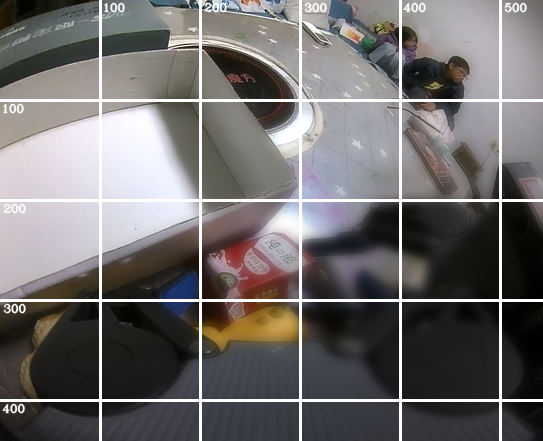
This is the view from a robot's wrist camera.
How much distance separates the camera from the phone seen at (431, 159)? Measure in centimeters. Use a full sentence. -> The camera is separated from the phone seen at (431, 159) by 45.9 cm.
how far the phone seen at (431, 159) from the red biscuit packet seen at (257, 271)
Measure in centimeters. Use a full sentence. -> The phone seen at (431, 159) and the red biscuit packet seen at (257, 271) are 48.6 cm apart.
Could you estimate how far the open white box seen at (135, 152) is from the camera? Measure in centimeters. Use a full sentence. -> The camera depth at the open white box seen at (135, 152) is 19.7 cm.
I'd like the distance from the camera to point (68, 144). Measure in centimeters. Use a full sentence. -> The camera is separated from point (68, 144) by 16.9 cm.
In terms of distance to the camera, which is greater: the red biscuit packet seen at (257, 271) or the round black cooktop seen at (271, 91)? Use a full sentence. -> Depth comparison of the red biscuit packet seen at (257, 271) and the round black cooktop seen at (271, 91): the farther is the round black cooktop.
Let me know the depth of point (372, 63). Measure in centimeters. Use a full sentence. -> Seen from the camera, point (372, 63) lies at a depth of 185.4 cm.
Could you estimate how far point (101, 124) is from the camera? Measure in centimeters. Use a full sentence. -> Along the camera's viewing axis, point (101, 124) is 19.4 cm out.
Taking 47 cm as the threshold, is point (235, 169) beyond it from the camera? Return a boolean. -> False
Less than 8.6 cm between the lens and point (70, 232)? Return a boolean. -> False
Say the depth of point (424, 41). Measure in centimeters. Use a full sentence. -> The camera's distance to point (424, 41) comes out to 193.3 cm.
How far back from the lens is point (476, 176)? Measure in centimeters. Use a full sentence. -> Measured from the camera, point (476, 176) is 196.6 cm away.
